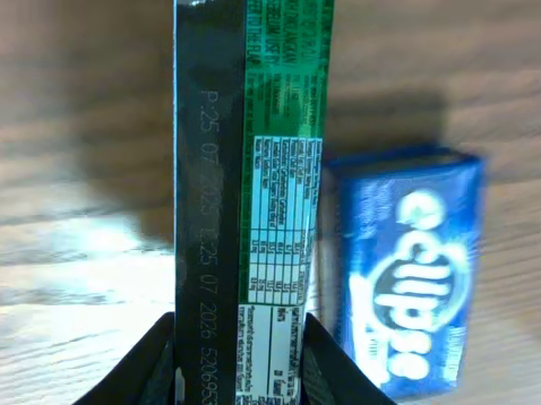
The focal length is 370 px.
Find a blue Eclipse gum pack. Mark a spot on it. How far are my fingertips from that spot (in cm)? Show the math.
Where the fingertips would meet: pixel (230, 332), depth ≈ 9.5 cm
Blue Eclipse gum pack: pixel (406, 191), depth ≈ 9.0 cm
Forward = object depth - fingertip depth = 9.0 - 9.5 = -0.5 cm
Right of the fingertips ≈ 4.3 cm
Down from the fingertips ≈ -3.6 cm
Total distance = √(forward² + right² + down²) = √((-0.5)² + 4.3² + (-3.6)²) = 5.6 cm
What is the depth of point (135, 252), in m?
0.113
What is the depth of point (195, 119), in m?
0.068
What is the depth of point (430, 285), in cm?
10.0
